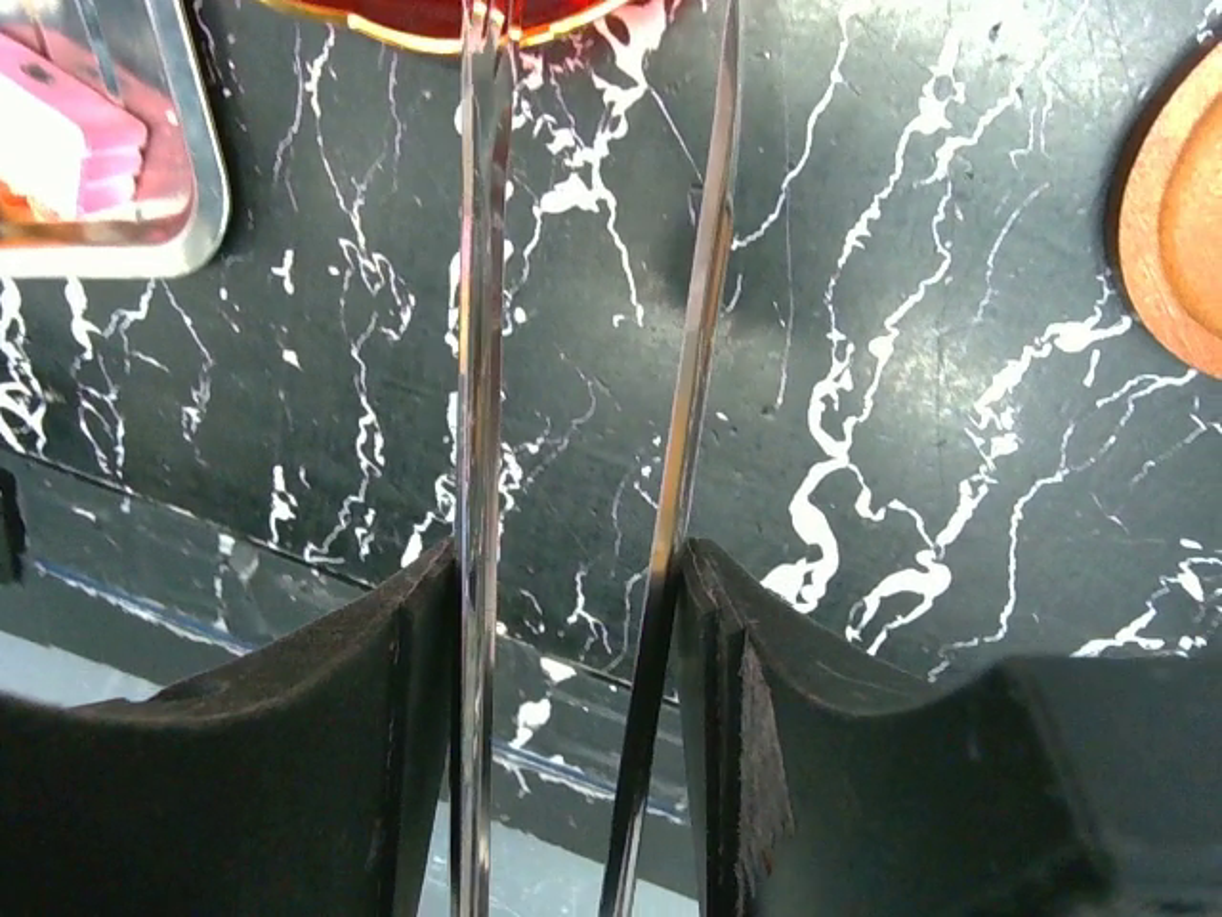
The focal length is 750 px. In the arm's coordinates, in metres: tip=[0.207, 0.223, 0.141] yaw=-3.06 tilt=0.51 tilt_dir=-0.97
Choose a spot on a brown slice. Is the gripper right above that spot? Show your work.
Brown slice: at (1169, 234)
Where the gripper would land: (678, 363)
Gap right in the image ~ 0.136 m
Gap up in the image ~ 0.051 m
Image right, in the arm's axes = (cos(yaw), sin(yaw)) = (cos(-3.06), sin(-3.06)) = (-0.997, -0.082)
Image up, in the arm's axes = (-sin(yaw), cos(yaw)) = (0.082, -0.997)
Move = gap right * image right + gap up * image up = 0.136 * (-0.997, -0.082) + 0.051 * (0.082, -0.997) = (-0.131, -0.062) m
Goal = tip + move = (0.207, 0.223) + (-0.131, -0.062) = (0.076, 0.161) m
Distance to move = sqrt((-0.131)**2 + (-0.062)**2) = 0.145 m
Lined up (within 0.02 m)? 0.145 >= 0.02, so no
